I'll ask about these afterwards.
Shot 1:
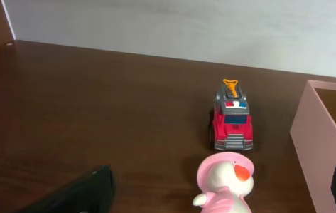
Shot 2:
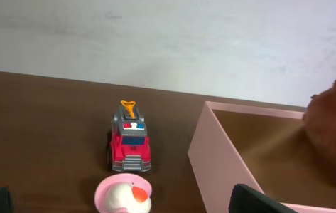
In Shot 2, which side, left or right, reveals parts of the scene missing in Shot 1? right
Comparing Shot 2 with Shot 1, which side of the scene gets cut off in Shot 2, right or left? left
